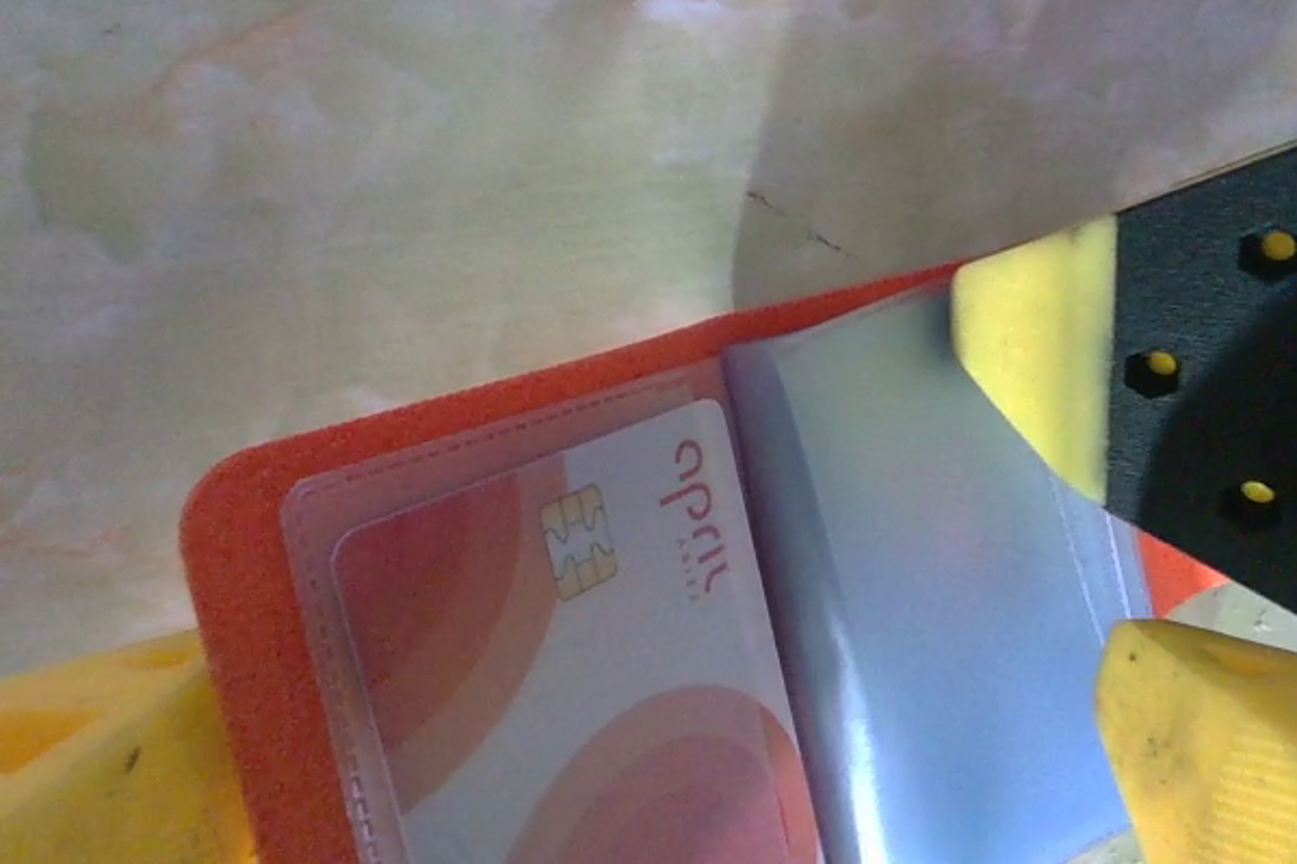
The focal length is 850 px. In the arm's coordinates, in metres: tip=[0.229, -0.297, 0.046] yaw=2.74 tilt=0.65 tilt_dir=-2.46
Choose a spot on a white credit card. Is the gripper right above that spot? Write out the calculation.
White credit card: pixel (585, 694)
Spot straight below the gripper: (677, 591)
Error right in the picture ≈ -0.011 m
Error up in the picture ≈ -0.010 m
Picture right, in the arm's axes = (cos(yaw), sin(yaw)) = (cos(2.74), sin(2.74)) = (-0.920, 0.391)
Picture up, in the arm's axes = (-sin(yaw), cos(yaw)) = (-0.391, -0.920)
Move = error right × picture right + error up × picture up = -0.011 × (-0.920, 0.391) + (-0.010) × (-0.391, -0.920) = (0.014, 0.005) m
Goal = tip + move = (0.229, -0.297) + (0.014, 0.005) = (0.243, -0.292) m
Length of the move = √(0.014² + 0.005²) = 0.015 m
Lined up (within 0.02 m)? 0.015 < 0.02, so yes
